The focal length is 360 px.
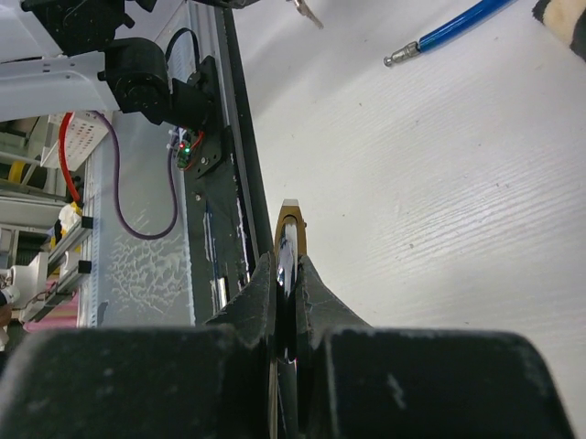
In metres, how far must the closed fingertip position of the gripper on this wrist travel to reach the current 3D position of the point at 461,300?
0.168

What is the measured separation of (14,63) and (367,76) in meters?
0.393

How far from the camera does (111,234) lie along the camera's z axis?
0.729 meters

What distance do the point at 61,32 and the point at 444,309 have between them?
0.436m

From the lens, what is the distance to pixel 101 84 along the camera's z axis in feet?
1.369

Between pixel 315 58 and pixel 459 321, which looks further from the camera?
pixel 315 58

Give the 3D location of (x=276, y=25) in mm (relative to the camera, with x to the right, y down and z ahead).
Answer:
(-21, -259, 470)

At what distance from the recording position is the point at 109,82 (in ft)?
1.373

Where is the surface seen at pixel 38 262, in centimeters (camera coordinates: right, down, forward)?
(-67.0, 10.9, 93.3)

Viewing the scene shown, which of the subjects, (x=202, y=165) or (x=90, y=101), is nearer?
(x=90, y=101)

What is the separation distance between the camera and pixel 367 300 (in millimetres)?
309

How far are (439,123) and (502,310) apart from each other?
15.1 cm

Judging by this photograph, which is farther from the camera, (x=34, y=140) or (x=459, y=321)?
(x=34, y=140)

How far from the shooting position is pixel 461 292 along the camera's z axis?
0.258 meters

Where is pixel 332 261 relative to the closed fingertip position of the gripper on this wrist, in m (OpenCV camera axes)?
(0.040, 0.022, 0.192)

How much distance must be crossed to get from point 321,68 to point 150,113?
0.758 ft

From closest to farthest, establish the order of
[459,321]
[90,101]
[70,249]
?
1. [459,321]
2. [90,101]
3. [70,249]

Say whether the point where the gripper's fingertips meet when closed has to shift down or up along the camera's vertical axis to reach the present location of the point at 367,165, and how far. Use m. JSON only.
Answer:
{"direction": "up", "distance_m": 0.068}

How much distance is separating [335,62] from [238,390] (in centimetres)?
39.7

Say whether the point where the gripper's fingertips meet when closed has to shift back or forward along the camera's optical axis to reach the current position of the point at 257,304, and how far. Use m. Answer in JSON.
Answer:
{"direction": "back", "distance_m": 0.059}

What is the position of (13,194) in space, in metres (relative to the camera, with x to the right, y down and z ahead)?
(-2.687, -0.253, 3.398)

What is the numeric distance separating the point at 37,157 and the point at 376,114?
17.639ft

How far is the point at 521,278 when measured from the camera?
233mm

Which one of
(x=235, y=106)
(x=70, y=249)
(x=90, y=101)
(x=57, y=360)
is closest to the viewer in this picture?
(x=57, y=360)

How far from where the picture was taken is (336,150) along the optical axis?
361 mm

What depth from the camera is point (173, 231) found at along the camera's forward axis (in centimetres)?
55.5

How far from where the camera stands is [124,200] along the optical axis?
719 mm
